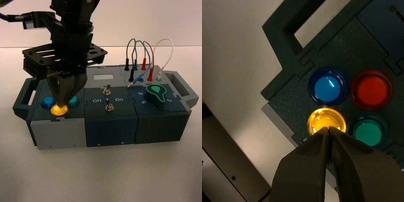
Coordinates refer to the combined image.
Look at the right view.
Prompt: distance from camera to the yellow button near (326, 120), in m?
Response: 0.149m

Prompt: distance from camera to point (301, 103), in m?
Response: 0.158m

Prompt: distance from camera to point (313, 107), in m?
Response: 0.155m

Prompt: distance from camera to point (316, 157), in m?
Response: 0.086m

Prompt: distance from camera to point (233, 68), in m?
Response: 0.264m

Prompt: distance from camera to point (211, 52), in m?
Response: 0.268m

